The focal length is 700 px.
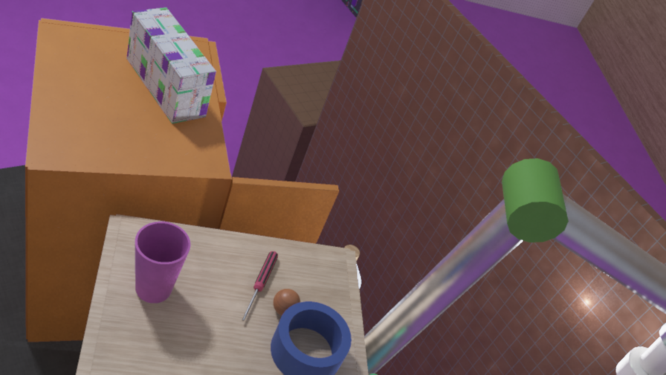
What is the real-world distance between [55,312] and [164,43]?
0.524 metres

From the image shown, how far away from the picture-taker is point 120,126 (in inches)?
43.49

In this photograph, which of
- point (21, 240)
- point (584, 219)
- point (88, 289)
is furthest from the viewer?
point (21, 240)

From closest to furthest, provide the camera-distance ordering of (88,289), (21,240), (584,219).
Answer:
(584,219)
(88,289)
(21,240)

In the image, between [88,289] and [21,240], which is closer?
[88,289]

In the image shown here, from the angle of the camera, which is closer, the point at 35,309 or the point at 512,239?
the point at 512,239

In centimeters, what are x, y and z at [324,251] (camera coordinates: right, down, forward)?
(-1.4, 10.2, 112.9)

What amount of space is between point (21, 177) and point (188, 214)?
62.5 cm

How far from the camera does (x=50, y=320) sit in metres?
1.266

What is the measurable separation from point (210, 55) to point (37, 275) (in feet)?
1.616

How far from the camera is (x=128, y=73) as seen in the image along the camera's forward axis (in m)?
1.198

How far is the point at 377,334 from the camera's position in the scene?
115.2cm

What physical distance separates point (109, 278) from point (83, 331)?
15.76 inches

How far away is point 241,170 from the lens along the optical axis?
2713 millimetres

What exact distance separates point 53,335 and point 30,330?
0.043 meters

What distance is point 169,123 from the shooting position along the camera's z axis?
1142 mm

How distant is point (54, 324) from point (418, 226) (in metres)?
0.865

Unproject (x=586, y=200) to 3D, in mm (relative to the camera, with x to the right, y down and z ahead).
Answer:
(473, 24, 1308)

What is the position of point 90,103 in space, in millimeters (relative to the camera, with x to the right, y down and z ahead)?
(-388, -134, 1119)

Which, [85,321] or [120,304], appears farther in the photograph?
[85,321]

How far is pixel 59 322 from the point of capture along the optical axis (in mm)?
1277

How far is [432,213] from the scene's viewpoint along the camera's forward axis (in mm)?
1681

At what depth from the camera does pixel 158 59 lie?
1.122 metres
